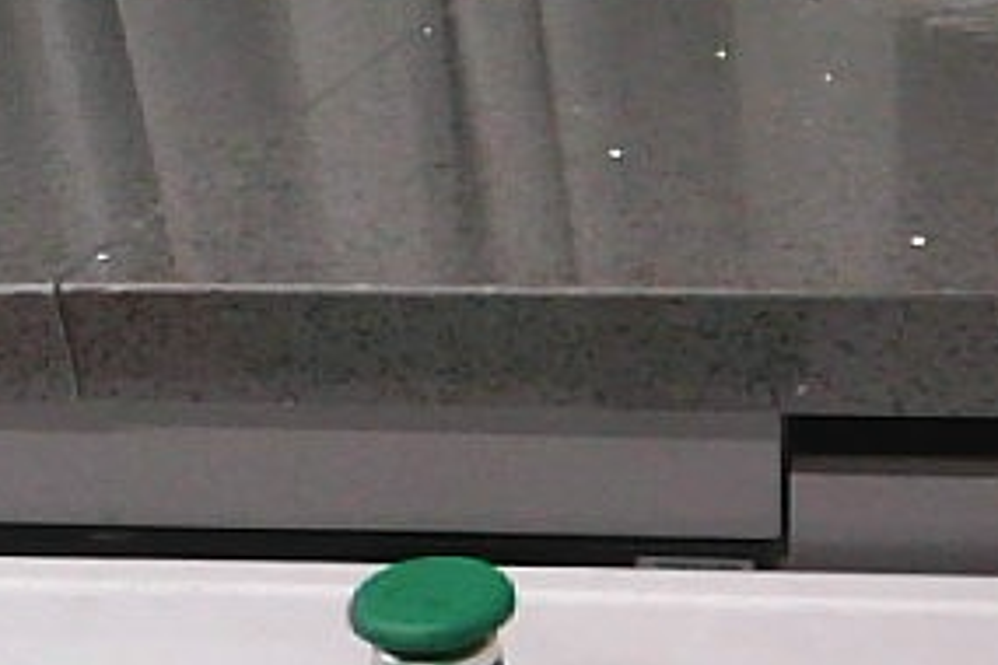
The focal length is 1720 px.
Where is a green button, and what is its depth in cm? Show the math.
Pixel: (428, 607)
Endpoints: (351, 607), (513, 607)
Apparent size = 513 - 351 = 162 px
Real size ≈ 3.6 cm
Depth = focal length * real size / apparent size = 1720 * 3.6 / 162 = 38.2 cm
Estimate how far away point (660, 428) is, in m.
0.548
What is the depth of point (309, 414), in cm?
55.5
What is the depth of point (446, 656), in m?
0.383
